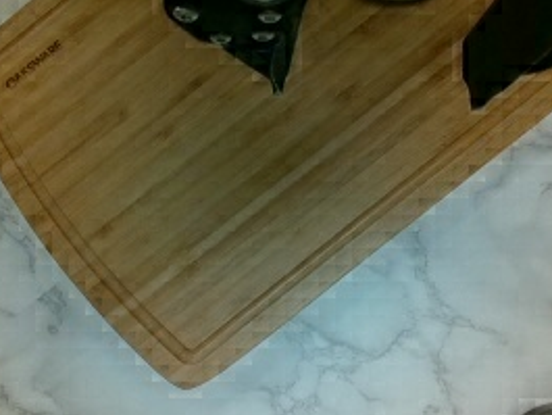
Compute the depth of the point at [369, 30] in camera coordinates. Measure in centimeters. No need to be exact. Around 44 cm
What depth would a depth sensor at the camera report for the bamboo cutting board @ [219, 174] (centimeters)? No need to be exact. Around 44 cm
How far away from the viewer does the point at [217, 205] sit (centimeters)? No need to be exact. Around 44 cm
